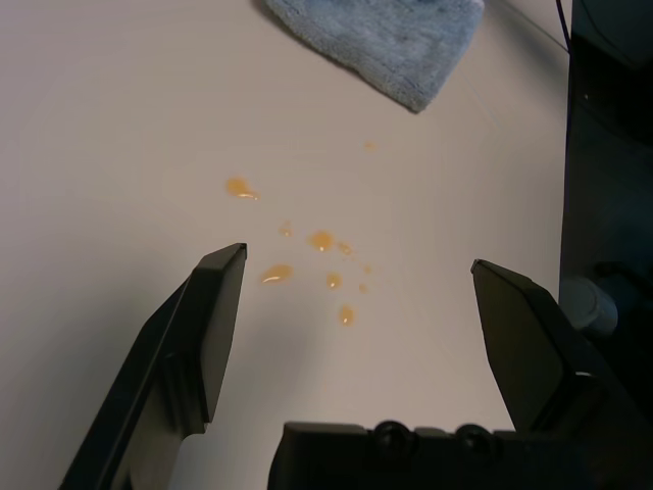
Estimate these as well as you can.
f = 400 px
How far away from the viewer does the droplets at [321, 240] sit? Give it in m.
0.243m
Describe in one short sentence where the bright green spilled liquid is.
The spilled liquid is orange-amber, not bright green, and lies in drops near the middle of the pale surface.
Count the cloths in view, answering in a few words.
One cloth
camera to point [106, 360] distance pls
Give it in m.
0.187m
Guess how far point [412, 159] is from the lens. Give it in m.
0.290m
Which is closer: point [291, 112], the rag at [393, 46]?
point [291, 112]
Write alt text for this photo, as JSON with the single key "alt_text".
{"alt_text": "A dark gripper reaching over a pale surface with small spots of liquid and a folded cloth nearby"}
